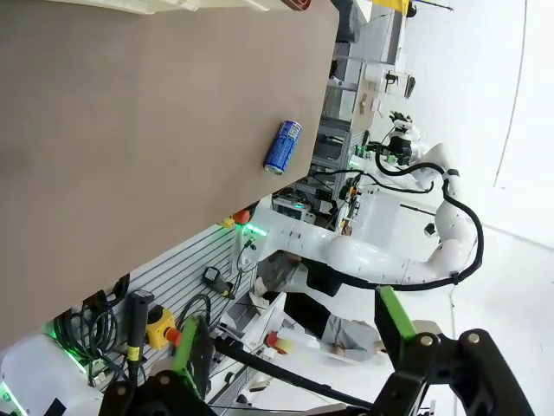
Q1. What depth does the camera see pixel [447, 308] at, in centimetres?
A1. about 412 cm

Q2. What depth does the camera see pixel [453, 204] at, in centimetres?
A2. about 93 cm

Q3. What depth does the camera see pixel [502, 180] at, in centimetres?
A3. about 364 cm

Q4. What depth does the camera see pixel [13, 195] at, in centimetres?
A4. about 23 cm

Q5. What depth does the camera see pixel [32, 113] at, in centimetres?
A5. about 23 cm

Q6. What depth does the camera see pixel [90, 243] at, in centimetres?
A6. about 35 cm

